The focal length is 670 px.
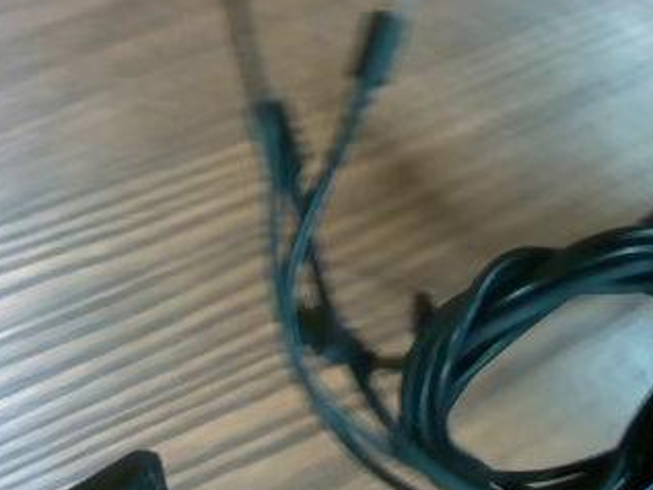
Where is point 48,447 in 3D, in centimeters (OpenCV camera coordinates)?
(-9.8, 7.3, 25.6)

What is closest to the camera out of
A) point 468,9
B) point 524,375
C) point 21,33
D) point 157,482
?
point 157,482

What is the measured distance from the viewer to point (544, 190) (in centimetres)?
28.0

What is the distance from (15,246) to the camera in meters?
0.247

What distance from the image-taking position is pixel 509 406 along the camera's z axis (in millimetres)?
288

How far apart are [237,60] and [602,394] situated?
21.6 centimetres

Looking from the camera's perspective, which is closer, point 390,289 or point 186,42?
point 186,42

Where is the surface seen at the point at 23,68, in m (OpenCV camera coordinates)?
(-0.099, -0.059, 0.241)

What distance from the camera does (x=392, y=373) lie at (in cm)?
27.7

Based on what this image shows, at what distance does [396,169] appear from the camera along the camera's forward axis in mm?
268

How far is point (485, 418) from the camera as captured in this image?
0.287 m

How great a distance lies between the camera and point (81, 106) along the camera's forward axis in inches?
9.66

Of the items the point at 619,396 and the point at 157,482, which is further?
the point at 619,396

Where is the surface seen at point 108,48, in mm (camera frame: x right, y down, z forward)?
(-73, -68, 245)

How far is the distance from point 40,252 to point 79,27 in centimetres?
7.8

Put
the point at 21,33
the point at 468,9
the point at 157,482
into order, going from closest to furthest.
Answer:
the point at 157,482, the point at 21,33, the point at 468,9

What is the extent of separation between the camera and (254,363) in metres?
0.266

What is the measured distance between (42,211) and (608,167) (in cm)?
22.7

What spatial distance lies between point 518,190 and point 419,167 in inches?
1.80

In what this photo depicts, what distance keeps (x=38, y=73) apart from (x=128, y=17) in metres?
0.035

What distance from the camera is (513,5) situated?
269mm

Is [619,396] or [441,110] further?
[619,396]

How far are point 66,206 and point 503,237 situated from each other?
0.167 m
